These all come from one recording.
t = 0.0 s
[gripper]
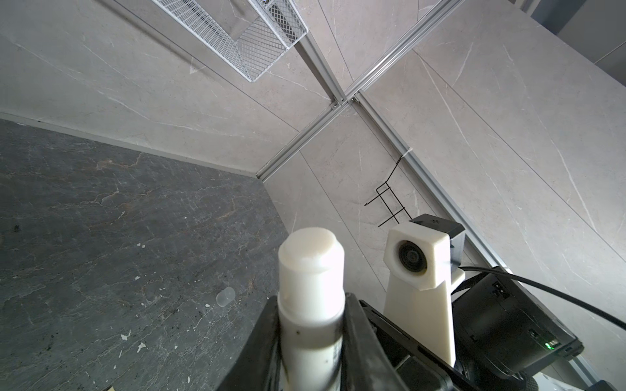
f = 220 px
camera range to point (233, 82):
51.5 centimetres.
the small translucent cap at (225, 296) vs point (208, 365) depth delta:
7.9 centimetres.
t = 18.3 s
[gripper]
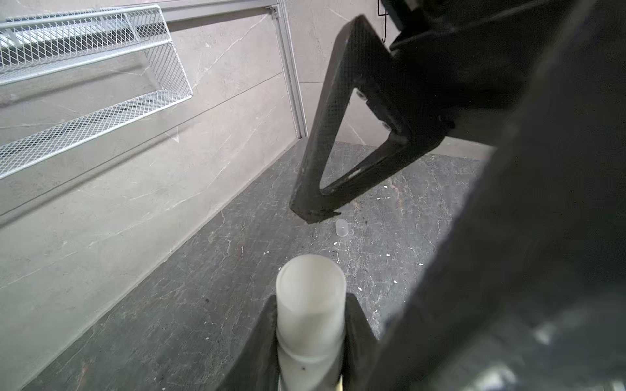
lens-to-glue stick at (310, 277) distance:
7.2 centimetres.
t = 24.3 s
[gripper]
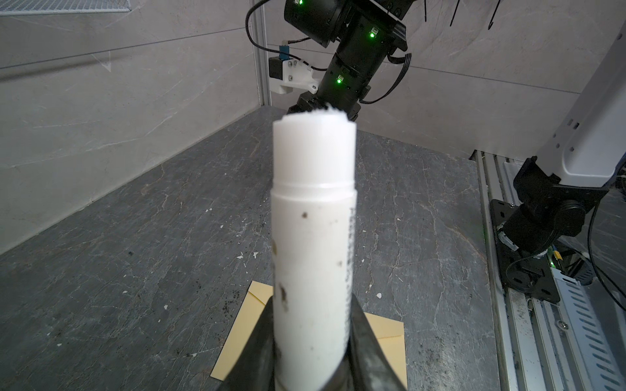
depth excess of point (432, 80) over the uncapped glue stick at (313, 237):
53.5 centimetres.
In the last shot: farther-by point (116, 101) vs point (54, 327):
17.1 centimetres.
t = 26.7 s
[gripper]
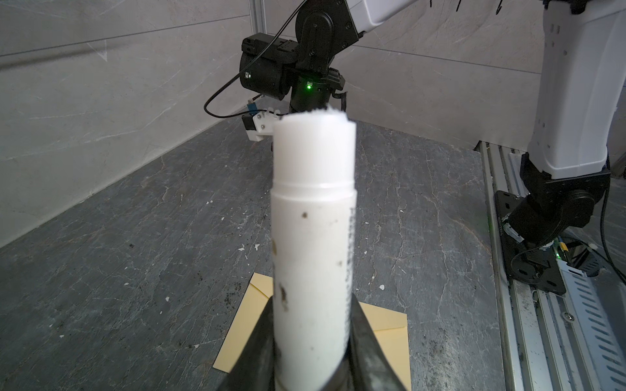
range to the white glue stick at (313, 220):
5.5 centimetres.
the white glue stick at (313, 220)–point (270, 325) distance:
4.5 centimetres.
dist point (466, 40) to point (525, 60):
13.3 centimetres.
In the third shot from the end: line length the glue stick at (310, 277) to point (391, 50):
9.1 centimetres.
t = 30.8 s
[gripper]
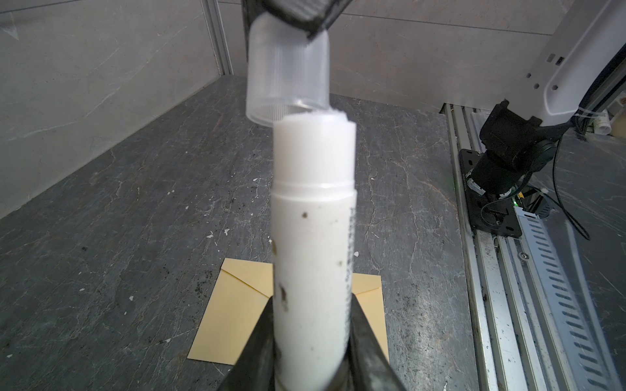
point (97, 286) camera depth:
28.7 centimetres.
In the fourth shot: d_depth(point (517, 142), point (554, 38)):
35.1 centimetres.
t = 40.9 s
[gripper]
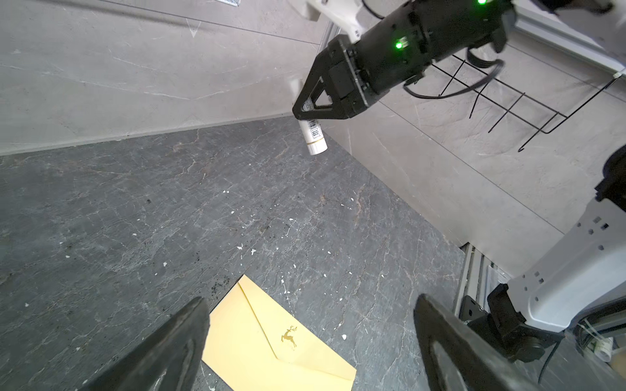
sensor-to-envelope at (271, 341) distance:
31.3 centimetres.
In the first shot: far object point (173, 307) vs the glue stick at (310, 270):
Point (173, 307).
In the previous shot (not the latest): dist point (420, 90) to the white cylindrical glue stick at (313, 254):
70.8 centimetres.
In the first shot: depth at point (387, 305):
16.6 centimetres.
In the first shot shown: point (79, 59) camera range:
33.6 centimetres.
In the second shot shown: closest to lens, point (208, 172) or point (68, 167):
Point (68, 167).
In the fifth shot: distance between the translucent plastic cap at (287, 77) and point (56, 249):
46.5 centimetres.
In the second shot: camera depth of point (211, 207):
61.5 centimetres.
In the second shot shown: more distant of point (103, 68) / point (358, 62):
Point (103, 68).
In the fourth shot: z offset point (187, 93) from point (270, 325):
50.4 centimetres.
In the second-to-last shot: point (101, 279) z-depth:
29.2 centimetres.
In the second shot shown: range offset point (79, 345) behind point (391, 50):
29.2 centimetres.
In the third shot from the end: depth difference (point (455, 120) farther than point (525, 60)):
12.9 centimetres.
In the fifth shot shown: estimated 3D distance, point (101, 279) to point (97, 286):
0.8 centimetres.
